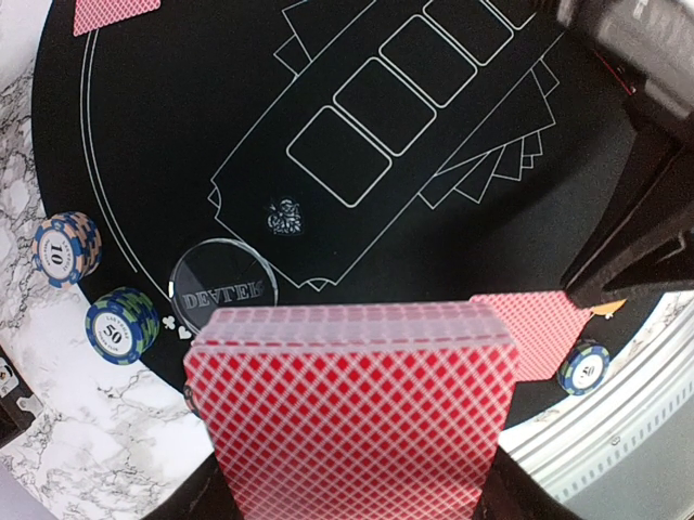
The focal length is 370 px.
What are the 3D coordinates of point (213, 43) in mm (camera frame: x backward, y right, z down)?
(-158, -74, -117)

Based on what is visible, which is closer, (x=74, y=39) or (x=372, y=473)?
(x=372, y=473)

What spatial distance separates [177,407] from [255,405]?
0.634ft

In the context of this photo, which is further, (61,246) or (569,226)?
(569,226)

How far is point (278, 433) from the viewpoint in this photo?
0.221 ft

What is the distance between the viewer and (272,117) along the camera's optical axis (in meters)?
0.171

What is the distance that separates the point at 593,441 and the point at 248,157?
1.146 ft

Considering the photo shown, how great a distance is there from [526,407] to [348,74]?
0.795ft

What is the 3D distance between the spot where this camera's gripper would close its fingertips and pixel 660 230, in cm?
12.5

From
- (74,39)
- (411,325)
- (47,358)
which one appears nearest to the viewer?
(411,325)

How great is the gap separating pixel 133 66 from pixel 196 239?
107 millimetres

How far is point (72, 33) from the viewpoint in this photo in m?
0.145

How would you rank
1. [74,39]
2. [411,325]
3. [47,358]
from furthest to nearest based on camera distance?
[47,358]
[74,39]
[411,325]

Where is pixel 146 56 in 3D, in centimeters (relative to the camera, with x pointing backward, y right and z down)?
(-15.6, -11.3, -11.5)

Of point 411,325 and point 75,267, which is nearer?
point 411,325

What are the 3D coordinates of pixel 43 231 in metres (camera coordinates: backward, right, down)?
(-0.153, -0.173, -0.020)

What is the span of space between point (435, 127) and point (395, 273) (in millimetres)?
81

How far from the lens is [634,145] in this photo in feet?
0.369

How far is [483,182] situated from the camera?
18.6 centimetres

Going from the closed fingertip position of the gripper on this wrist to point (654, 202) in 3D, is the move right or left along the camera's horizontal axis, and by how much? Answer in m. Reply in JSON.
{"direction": "right", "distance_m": 0.108}

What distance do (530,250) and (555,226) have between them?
22 millimetres

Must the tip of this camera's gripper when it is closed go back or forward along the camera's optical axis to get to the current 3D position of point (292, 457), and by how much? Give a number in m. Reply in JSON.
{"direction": "back", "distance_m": 0.023}

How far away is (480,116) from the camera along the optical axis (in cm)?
17.7

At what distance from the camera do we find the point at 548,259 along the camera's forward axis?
7.87 inches

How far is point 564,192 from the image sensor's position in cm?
19.0

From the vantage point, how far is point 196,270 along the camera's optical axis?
182mm

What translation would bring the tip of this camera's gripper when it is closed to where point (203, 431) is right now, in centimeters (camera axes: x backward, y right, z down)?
(-12.8, -10.5, 6.0)
